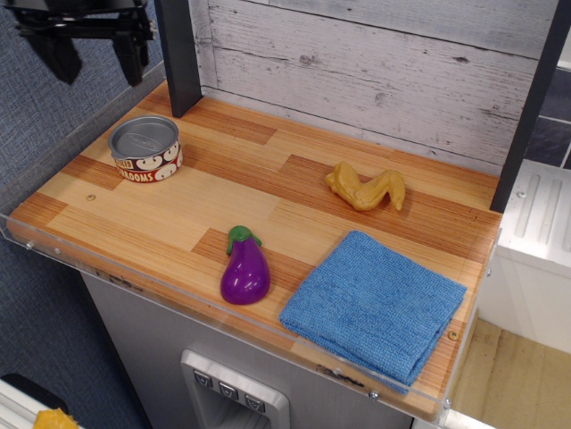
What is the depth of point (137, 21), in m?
0.371
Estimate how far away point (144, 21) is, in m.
0.373
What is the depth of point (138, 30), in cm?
37.5
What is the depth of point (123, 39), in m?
0.371
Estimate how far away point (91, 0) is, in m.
0.365
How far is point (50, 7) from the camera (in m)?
0.360
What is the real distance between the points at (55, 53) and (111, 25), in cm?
5.1
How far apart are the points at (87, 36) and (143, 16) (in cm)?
4.7
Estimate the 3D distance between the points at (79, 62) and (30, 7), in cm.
6.6
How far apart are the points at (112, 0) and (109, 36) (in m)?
0.027
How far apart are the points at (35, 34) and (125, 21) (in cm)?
6.6
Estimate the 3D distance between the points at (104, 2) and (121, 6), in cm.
1.4
